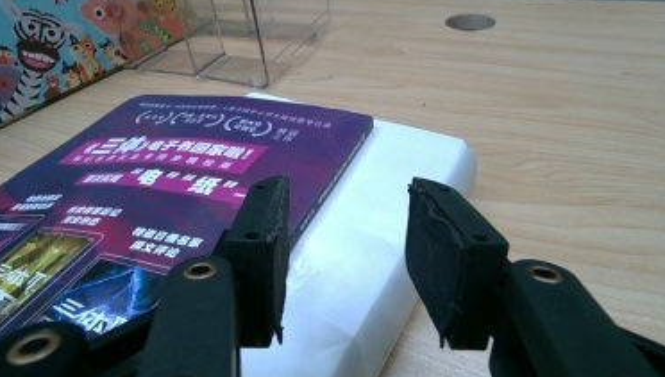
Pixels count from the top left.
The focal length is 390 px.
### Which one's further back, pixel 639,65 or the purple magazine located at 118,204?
Pixel 639,65.

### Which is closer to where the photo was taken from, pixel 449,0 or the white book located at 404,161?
The white book located at 404,161.

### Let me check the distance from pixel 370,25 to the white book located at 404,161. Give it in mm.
~292 mm.

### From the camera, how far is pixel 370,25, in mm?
~431 mm.

